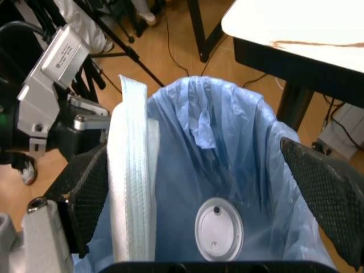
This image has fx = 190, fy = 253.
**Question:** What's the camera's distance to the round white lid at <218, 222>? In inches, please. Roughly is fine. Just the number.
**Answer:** 12

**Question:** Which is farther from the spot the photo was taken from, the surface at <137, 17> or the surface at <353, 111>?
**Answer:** surface at <137, 17>

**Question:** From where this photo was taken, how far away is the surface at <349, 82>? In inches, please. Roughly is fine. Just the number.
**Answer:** 7

